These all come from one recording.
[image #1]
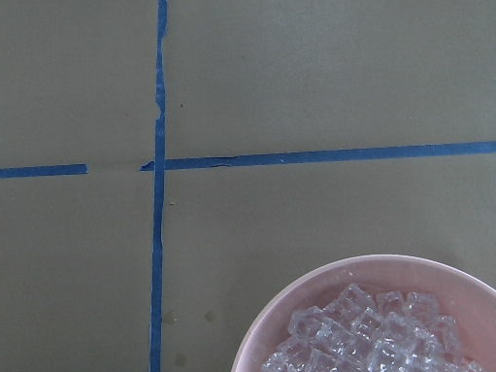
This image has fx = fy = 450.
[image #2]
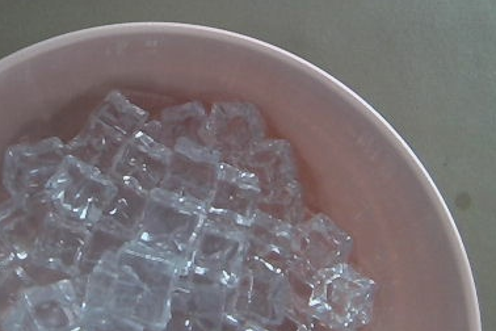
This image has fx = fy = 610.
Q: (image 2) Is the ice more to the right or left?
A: left
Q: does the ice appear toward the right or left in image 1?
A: right
